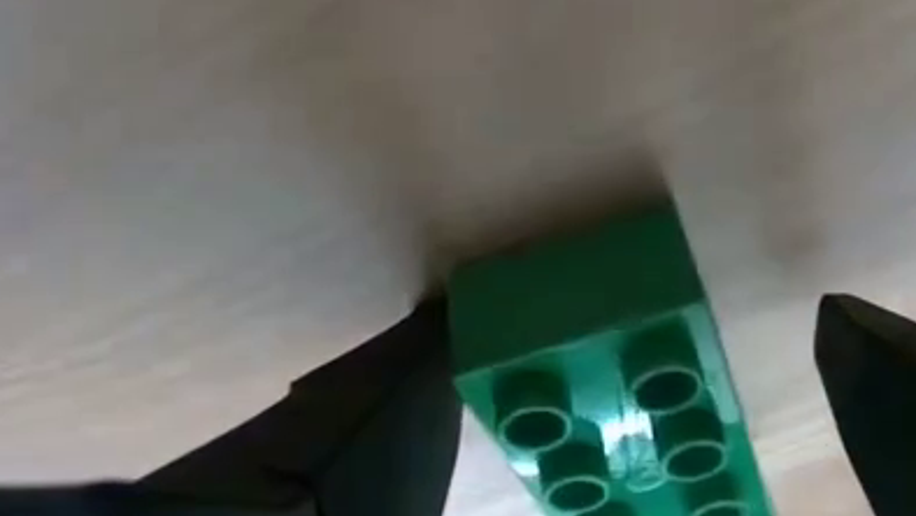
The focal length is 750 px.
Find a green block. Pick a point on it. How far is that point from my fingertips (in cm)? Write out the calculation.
Where the fingertips would meet: at (645, 322), depth ≈ 10.9 cm
Green block: at (610, 389), depth ≈ 9.2 cm
Forward = object depth - fingertip depth = 9.2 - 10.9 = -1.7 cm
Right of the fingertips ≈ -0.6 cm
Down from the fingertips ≈ 0.5 cm
Total distance = √(forward² + right² + down²) = √((-1.7)² + (-0.6)² + 0.5²) = 1.9 cm
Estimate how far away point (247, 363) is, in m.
0.105
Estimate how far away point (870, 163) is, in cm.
9.8
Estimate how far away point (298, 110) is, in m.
0.082
